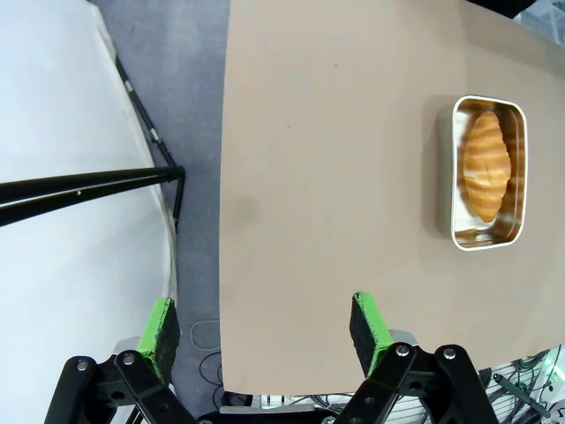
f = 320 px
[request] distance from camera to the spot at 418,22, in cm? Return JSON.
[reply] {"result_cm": 33.8}
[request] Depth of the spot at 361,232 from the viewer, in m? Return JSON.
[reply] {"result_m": 0.390}
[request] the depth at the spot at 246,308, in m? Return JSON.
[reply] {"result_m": 0.403}
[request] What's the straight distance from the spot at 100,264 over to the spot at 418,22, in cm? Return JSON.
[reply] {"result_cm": 87.4}
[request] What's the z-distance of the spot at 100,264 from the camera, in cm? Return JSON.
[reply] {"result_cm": 75.7}
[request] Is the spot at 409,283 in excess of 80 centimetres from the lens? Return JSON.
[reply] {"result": false}
